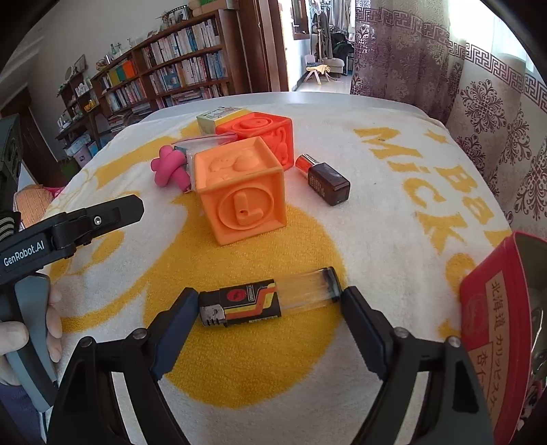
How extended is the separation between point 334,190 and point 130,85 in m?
2.10

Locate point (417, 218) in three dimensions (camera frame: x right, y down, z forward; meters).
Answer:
(0.127, -0.013, 0.147)

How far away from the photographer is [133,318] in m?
0.12

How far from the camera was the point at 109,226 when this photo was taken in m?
0.10

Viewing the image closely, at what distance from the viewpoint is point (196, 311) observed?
0.11 m

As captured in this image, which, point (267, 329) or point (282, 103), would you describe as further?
point (282, 103)

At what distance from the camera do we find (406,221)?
147 mm

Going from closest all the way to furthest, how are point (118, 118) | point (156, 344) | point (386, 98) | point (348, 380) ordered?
point (156, 344)
point (348, 380)
point (386, 98)
point (118, 118)

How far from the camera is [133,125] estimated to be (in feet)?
1.44

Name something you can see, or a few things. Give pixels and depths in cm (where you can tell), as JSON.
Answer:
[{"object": "brown bottle", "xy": [325, 180], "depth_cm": 16.1}, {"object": "yellow-and-white towel", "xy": [393, 192], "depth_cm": 16.9}, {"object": "red tin container", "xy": [492, 325]}]

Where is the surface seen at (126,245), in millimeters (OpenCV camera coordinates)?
(-136, 12, 166)

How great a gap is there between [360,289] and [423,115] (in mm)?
452

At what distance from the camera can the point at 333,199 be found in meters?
0.16

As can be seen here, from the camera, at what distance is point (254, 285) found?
0.12 meters

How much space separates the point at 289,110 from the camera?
1.042ft

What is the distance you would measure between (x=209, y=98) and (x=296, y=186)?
58.51 inches

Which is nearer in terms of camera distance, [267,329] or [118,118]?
[267,329]

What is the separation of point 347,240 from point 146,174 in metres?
0.26
